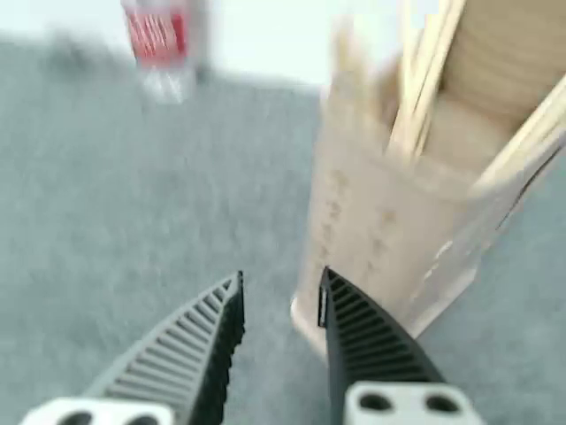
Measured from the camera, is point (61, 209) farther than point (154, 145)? no
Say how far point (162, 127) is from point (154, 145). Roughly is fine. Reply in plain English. Looks like 3 cm.
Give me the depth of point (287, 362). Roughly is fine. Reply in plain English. Depth: 26 cm.
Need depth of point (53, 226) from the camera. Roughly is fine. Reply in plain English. About 30 cm.
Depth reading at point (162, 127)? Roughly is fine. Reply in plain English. About 39 cm.
